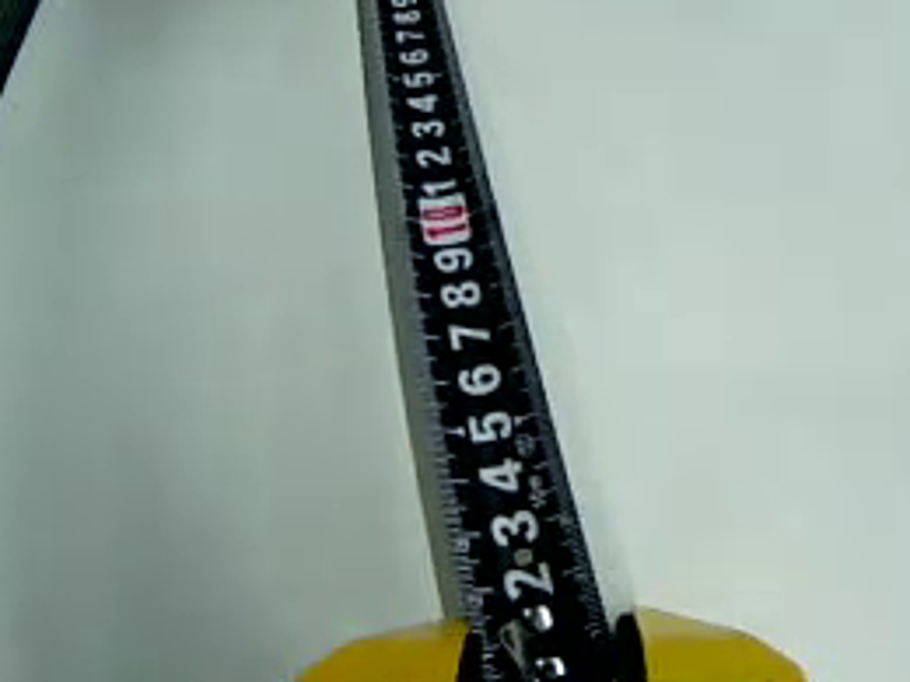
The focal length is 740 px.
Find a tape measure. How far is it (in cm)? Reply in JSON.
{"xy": [488, 456], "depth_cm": 13.6}
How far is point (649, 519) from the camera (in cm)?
14.0
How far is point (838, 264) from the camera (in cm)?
16.9
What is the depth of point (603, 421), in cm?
15.1
